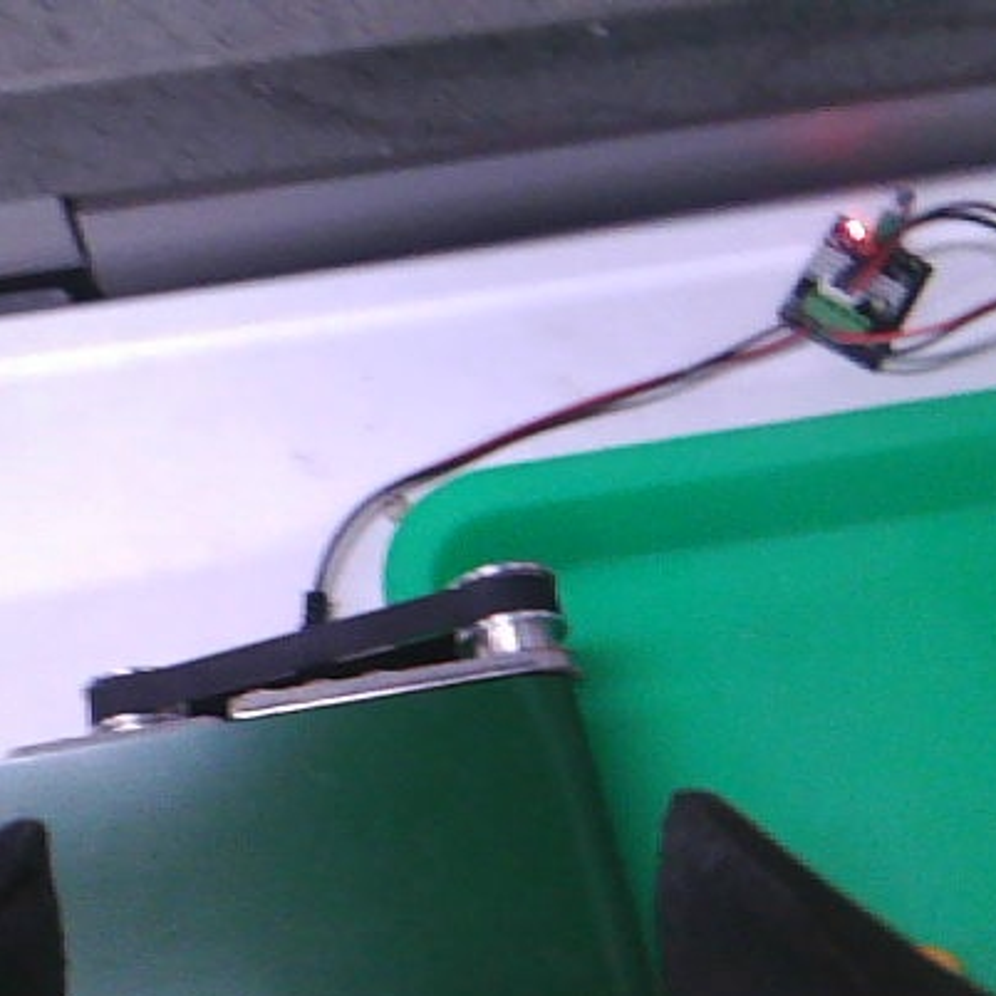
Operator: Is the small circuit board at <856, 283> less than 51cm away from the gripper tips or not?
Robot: yes
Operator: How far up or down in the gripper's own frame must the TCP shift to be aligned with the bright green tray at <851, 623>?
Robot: 6.7cm down
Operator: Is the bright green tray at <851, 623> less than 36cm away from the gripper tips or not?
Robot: yes
